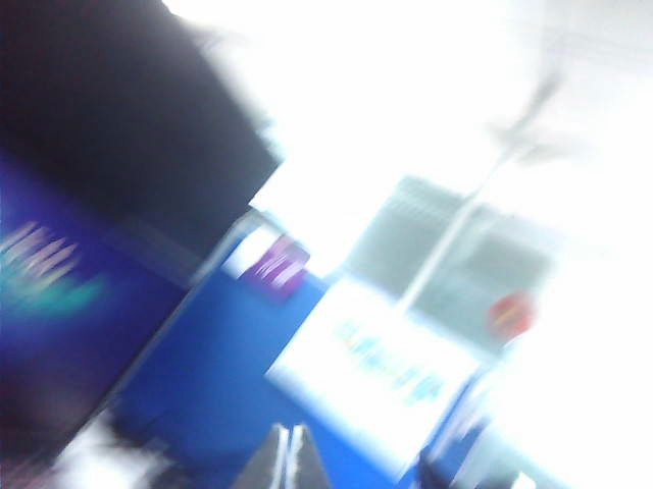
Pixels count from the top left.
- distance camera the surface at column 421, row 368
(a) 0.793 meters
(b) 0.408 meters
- (a) 0.793 meters
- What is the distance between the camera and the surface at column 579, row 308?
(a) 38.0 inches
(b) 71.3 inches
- (b) 71.3 inches
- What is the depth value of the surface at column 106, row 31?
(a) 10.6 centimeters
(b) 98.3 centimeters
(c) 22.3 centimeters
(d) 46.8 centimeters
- (d) 46.8 centimeters
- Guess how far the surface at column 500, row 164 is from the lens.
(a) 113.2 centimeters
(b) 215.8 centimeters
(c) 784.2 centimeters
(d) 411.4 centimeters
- (b) 215.8 centimeters
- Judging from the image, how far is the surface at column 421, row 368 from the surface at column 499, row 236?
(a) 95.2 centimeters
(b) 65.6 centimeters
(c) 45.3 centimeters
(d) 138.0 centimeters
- (d) 138.0 centimeters
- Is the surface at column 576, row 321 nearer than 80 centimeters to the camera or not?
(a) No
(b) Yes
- (a) No
